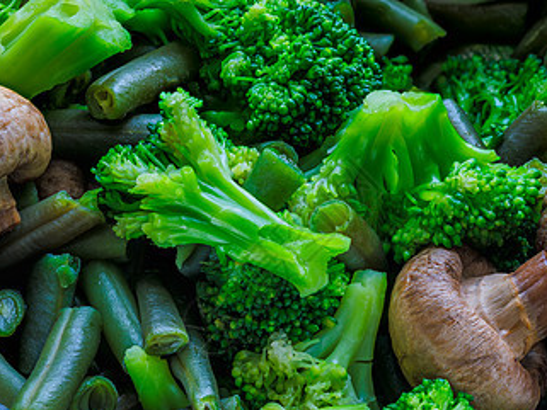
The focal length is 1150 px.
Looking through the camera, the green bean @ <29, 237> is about 0.28 meters away.
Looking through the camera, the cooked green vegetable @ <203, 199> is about 0.27 meters away.
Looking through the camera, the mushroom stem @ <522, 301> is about 0.28 meters away.
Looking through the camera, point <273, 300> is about 0.28 meters away.
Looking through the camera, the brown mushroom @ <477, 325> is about 0.27 meters away.
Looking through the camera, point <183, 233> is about 0.27 meters away.
